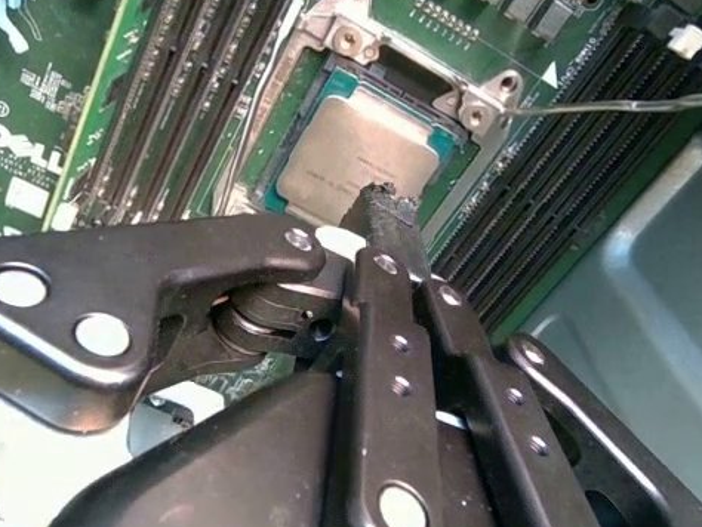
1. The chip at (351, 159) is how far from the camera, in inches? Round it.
The camera is 7 inches from the chip at (351, 159).
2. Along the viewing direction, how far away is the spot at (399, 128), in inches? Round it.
I'd say 7 inches.
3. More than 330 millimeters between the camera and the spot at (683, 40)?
no
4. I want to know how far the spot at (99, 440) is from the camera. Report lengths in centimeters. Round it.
Somewhere near 7 centimeters.
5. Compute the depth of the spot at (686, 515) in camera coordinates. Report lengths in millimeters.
It's 92 millimeters away.
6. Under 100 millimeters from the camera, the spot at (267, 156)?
no
